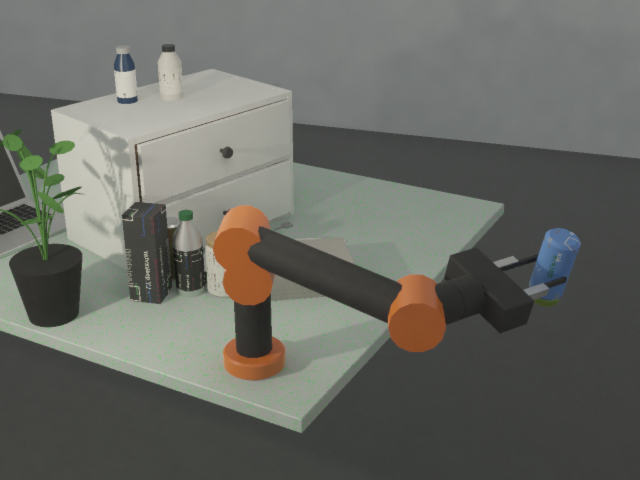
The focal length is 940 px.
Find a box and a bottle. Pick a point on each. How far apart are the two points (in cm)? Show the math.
Box: pixel (147, 252), depth ≈ 194.1 cm
Bottle: pixel (125, 76), depth ≈ 215.5 cm
Gap across the image ≈ 41.1 cm
Depth gap = 215.5 − 194.1 = 21.4 cm
Distance = √(gap across the image² + depth gap²) = √(41.1² + 21.4²) = 46.3 cm
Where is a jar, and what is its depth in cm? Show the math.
Pixel: (555, 263)
Edge pixels: (540, 305), (566, 229)
Size in the image = √((566 − 540)² + (305 − 229)²) = 80 px
Actual size ≈ 14.5 cm
Distance = focal length × actual size ÷ size in the image = 940 × 14.5 ÷ 80 = 170.4 cm
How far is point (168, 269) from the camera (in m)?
2.016
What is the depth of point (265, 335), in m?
1.726
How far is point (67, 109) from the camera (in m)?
2.147
